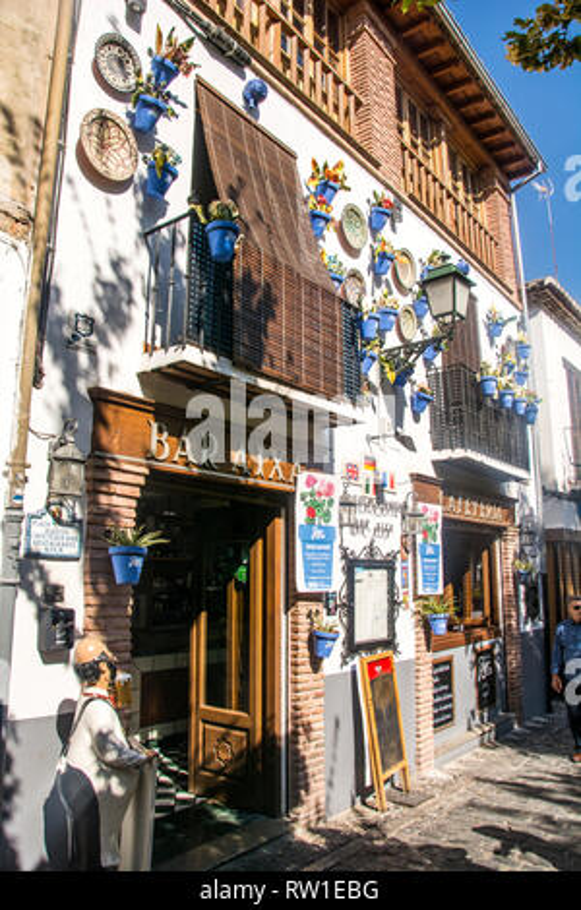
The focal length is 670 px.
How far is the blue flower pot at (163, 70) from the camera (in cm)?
558.6
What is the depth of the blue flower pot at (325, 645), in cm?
646.9
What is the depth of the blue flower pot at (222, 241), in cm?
527.0
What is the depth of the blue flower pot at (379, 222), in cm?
871.1
